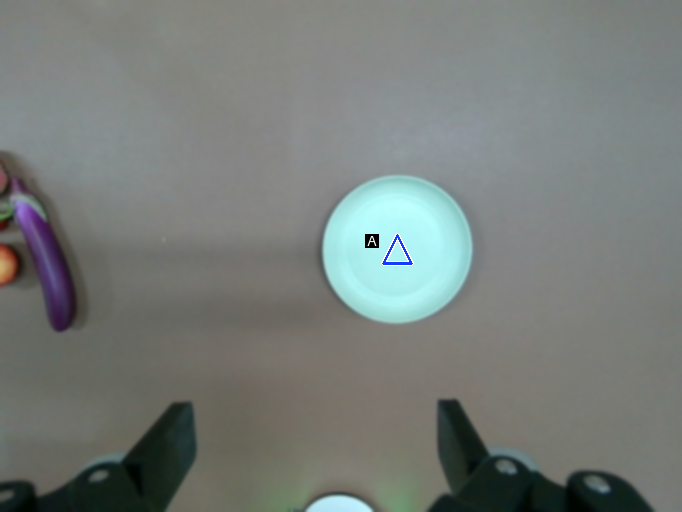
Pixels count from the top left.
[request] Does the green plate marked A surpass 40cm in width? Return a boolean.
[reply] false
